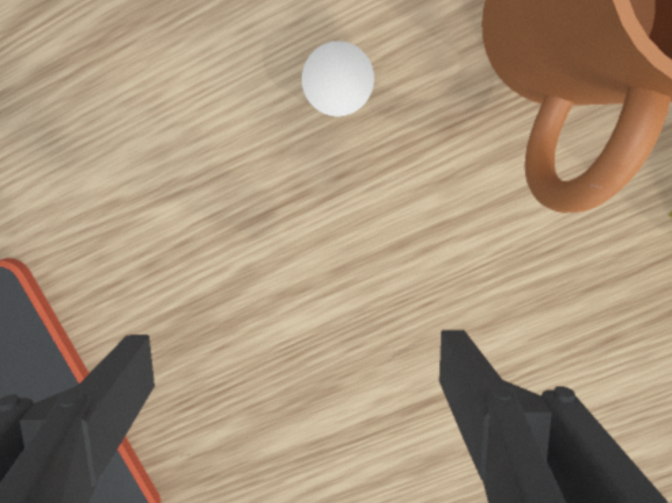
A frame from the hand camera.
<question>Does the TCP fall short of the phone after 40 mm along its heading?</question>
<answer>Yes</answer>
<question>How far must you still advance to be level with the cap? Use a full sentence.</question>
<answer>In the pointing direction, the distance still to close between the jaws and the cap is 48 mm.</answer>
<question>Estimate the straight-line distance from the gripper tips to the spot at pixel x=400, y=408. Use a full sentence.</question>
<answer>From the fingertips, the distance to the spot at pixel x=400, y=408 comes to 95 mm.</answer>
